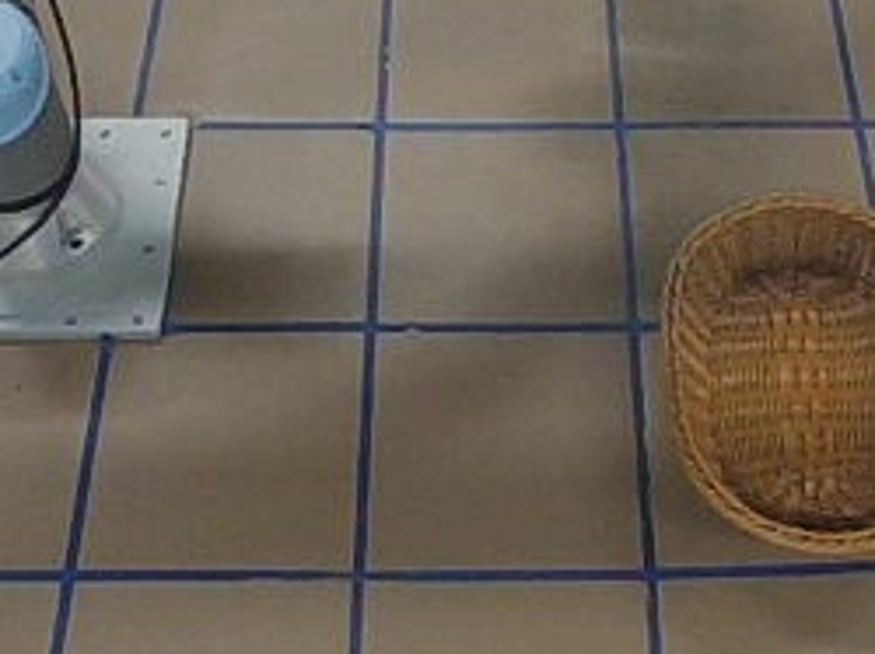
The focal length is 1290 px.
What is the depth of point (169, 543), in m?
1.079
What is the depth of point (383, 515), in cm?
108.9
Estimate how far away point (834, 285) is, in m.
1.182
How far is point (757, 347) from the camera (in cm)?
114.7
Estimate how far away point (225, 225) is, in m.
1.238
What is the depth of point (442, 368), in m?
1.158
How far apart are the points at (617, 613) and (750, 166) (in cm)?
48.5
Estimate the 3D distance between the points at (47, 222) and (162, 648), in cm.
39.4
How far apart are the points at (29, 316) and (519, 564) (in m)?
0.504
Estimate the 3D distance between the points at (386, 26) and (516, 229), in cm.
29.7
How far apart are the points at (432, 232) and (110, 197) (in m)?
0.300
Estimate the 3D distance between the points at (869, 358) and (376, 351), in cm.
43.9
